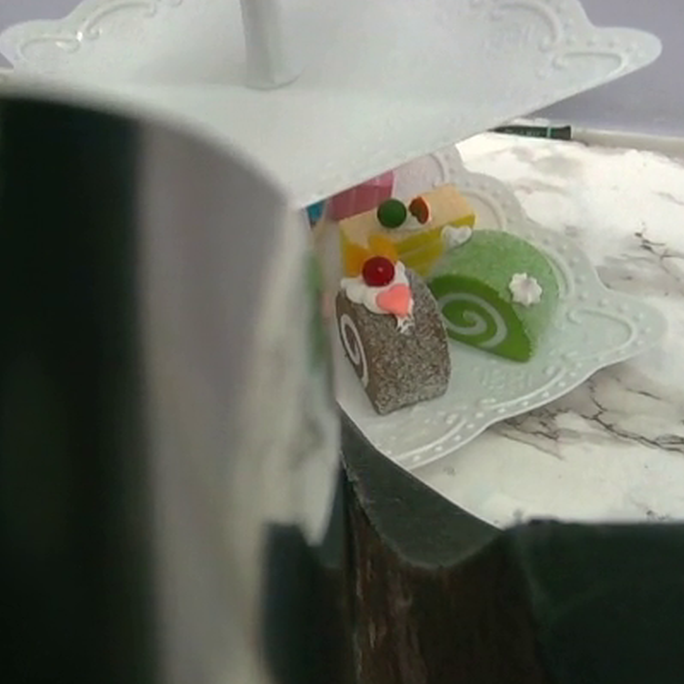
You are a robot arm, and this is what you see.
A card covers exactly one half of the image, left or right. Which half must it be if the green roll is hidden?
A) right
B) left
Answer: A) right
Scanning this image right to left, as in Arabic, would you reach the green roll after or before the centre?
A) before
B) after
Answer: A) before
